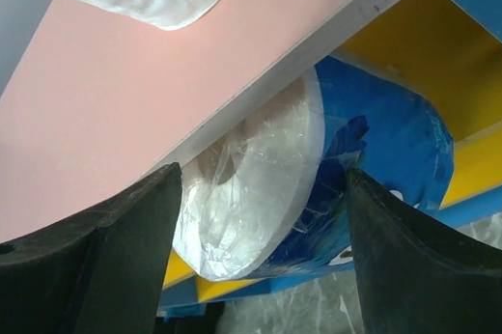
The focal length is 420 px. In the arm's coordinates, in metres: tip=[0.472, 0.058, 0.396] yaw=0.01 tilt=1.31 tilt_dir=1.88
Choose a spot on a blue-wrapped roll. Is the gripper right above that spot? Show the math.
Blue-wrapped roll: pixel (386, 133)
Going straight down, the gripper lands at: (260, 174)
Error right in the picture ~ 0.025 m
Error up in the picture ~ 0.018 m
Picture right, in the arm's axes = (cos(yaw), sin(yaw)) = (cos(0.01), sin(0.01)) = (1.000, 0.010)
Picture up, in the arm's axes = (-sin(yaw), cos(yaw)) = (-0.010, 1.000)
Move = error right * picture right + error up * picture up = 0.025 * (1.000, 0.010) + 0.018 * (-0.010, 1.000) = (0.025, 0.018) m
Goal = tip + move = (0.472, 0.058) + (0.025, 0.018) = (0.497, 0.076) m
Distance to move = sqrt(0.025**2 + 0.018**2) = 0.031 m
Lined up (within 0.02 m)? 0.031 >= 0.02, so no
